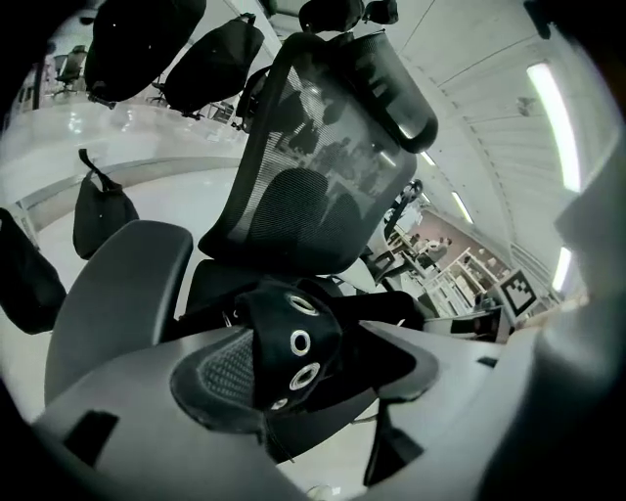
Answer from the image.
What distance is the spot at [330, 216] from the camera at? About 39.1 cm
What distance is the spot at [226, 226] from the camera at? About 27.9 cm
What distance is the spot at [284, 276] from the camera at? About 45.6 cm
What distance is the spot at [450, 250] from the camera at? About 348.7 cm
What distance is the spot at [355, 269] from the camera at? About 89.2 cm
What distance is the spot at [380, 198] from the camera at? About 44.1 cm
